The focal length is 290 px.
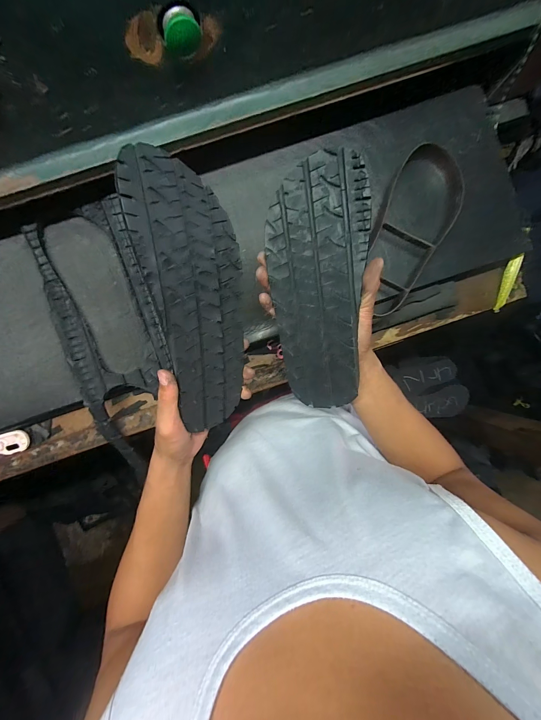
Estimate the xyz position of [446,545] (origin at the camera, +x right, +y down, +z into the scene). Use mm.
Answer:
(114, 120, 187)

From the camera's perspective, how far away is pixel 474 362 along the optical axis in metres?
1.400

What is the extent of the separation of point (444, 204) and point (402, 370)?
25.39 inches

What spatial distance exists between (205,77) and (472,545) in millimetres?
522

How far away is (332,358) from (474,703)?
0.264 m

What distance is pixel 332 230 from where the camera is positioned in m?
0.301

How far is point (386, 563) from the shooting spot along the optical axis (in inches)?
7.35

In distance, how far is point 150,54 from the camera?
0.307m

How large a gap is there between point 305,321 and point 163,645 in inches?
11.59

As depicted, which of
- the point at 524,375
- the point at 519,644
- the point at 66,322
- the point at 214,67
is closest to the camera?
the point at 519,644

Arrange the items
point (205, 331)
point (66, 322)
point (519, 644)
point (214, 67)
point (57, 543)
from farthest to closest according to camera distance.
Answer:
point (57, 543), point (66, 322), point (214, 67), point (205, 331), point (519, 644)

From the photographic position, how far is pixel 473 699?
0.130m

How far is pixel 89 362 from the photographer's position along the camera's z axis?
478mm

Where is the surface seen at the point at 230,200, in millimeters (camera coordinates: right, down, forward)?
(-65, -260, 473)

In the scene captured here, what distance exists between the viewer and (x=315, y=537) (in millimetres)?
223

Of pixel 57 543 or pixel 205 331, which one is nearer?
pixel 205 331

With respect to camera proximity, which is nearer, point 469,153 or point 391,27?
point 391,27

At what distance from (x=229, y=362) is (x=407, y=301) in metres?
0.362

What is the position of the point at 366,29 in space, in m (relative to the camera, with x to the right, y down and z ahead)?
(0.116, -0.398, 0.349)

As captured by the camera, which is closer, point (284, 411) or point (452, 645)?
point (452, 645)

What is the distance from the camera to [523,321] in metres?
1.168

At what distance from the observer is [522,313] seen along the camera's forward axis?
116.5 cm

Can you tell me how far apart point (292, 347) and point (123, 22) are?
0.356 m
